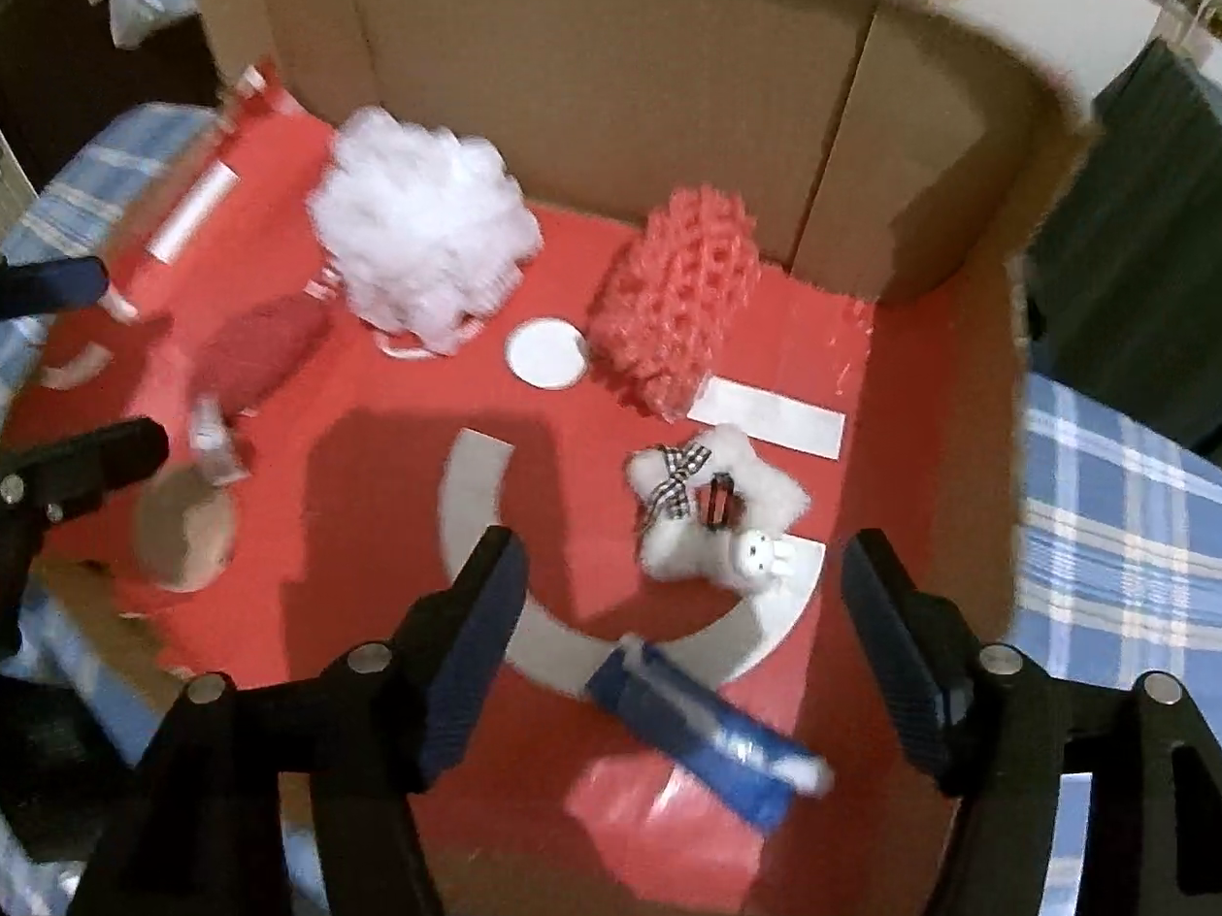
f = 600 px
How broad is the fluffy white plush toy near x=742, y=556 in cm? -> 5.8 cm
